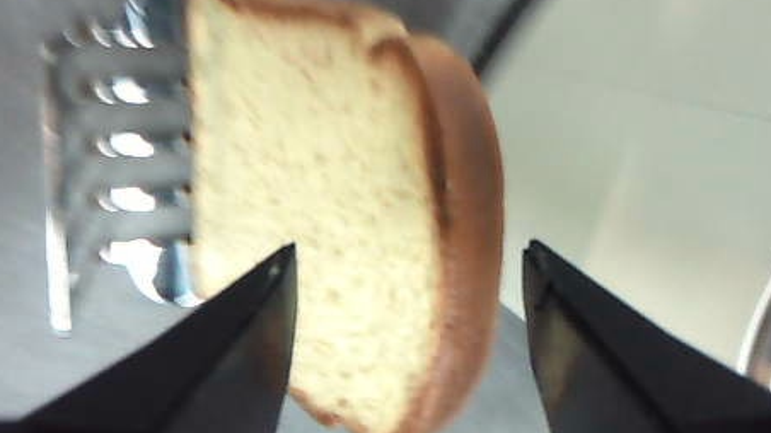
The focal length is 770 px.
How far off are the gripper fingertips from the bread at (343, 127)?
2 inches.
